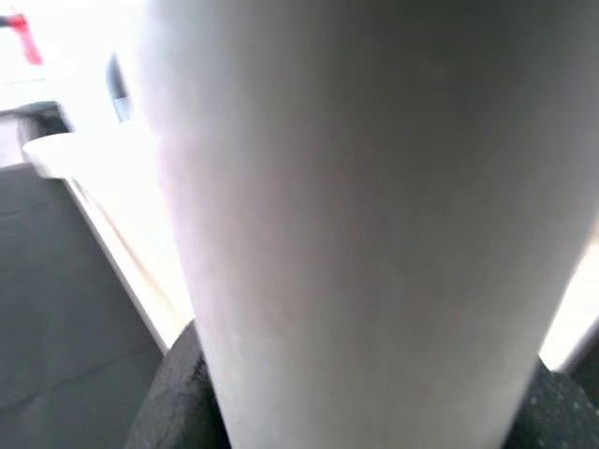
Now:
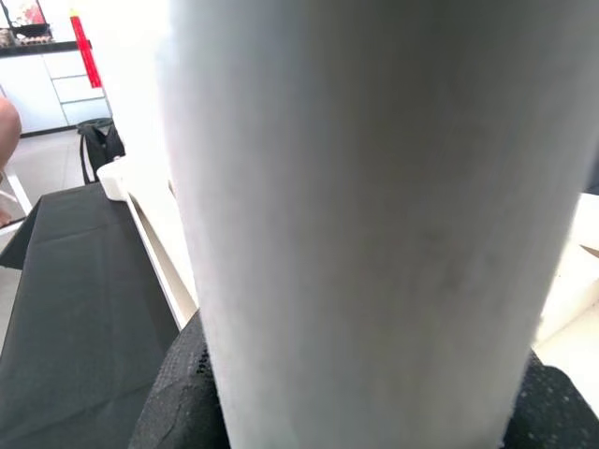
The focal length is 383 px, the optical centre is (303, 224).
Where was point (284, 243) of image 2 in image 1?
[266, 16]
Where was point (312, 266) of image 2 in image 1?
[300, 48]
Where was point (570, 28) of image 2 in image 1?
out of view
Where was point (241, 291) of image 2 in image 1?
[212, 101]
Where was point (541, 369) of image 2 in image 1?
on the gripper
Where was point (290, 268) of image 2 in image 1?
[274, 55]
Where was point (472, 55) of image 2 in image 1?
out of view
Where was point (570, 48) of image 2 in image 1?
out of view
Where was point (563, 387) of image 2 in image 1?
on the gripper
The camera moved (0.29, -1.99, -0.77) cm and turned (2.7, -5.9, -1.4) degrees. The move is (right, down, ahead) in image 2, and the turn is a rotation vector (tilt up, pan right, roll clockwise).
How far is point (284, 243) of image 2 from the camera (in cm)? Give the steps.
Match in image 1: (266, 16)
Lens distortion: small
Without the rotation = (266, 16) rotated by (-2.7, 5.9, 1.4) degrees = (311, 39)
Disparity in y = 39 - 243 = -204 px
Pixels from centre = 39 - 224 = -185 px
Depth = (focal length * move down - pixels from centre * move ahead) / disparity = (383 * (-1.99) - (-185) * (-0.77)) / (-204) = (-762.17 - 142.45) / (-204) = -904.62 / (-204) = 4.4 cm
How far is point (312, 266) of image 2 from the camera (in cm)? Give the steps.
Match in image 1: (300, 48)
Lens distortion: small
Without the rotation = (300, 48) rotated by (-2.7, 5.9, 1.4) degrees = (343, 69)
Disparity in y = 69 - 266 = -197 px
Pixels from centre = 69 - 224 = -155 px
Depth = (focal length * move down - pixels from centre * move ahead) / disparity = (383 * (-1.99) - (-155) * (-0.77)) / (-197) = (-762.17 - 119.35) / (-197) = -881.52 / (-197) = 4.5 cm
